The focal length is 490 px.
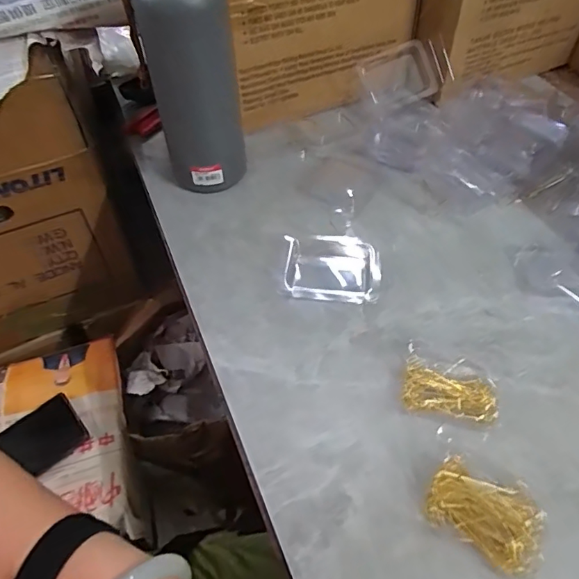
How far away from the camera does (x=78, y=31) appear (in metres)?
0.49

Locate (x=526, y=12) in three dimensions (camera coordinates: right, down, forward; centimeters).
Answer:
(32.3, -37.6, 58.3)

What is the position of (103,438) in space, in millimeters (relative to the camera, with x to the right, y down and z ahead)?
(-228, 179, 675)

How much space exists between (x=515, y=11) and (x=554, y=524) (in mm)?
587

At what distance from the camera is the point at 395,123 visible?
0.59 meters

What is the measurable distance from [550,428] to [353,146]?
374 mm

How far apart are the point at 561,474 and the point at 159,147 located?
1.768 feet

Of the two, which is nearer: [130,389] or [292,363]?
[292,363]

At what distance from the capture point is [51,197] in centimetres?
64.7

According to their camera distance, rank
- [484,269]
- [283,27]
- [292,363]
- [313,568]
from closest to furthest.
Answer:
1. [313,568]
2. [292,363]
3. [484,269]
4. [283,27]

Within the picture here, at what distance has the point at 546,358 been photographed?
0.41 meters

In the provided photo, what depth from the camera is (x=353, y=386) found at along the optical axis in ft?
1.34

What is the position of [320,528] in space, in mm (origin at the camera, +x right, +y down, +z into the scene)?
(23, 154, 351)

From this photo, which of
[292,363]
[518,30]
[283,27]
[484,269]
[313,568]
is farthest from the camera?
[518,30]

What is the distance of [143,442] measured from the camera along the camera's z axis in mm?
685

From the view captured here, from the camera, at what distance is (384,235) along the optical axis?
1.643 ft

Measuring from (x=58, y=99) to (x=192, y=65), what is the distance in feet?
0.65

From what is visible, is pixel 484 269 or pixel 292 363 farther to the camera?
pixel 484 269

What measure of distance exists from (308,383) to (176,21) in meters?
0.33

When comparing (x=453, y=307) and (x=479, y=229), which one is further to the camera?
(x=479, y=229)

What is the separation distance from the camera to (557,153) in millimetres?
544

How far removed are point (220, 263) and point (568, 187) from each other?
0.40m

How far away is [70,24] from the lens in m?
0.48
